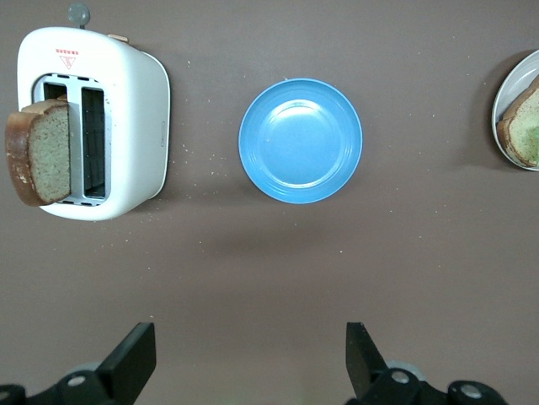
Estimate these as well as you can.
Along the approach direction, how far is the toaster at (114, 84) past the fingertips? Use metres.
Estimated 0.218 m.
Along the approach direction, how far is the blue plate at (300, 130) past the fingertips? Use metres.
Estimated 0.387 m.
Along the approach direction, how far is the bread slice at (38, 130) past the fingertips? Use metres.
Estimated 0.169 m.
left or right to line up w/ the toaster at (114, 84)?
Left, I think.
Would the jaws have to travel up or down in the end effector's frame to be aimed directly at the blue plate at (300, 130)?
In the end effector's frame, pointing straight at the blue plate at (300, 130) requires the gripper to move up.
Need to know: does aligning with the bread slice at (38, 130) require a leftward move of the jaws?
yes
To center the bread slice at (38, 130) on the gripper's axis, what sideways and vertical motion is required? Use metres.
You'd move 0.224 m to the left and 0.123 m up.
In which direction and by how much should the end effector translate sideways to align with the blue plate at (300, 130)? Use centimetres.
5.5 cm to the right, approximately.
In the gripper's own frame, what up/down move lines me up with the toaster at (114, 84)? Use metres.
The up/down move of the end effector in its own frame that lines it up with the toaster at (114, 84) is 0.181 m up.
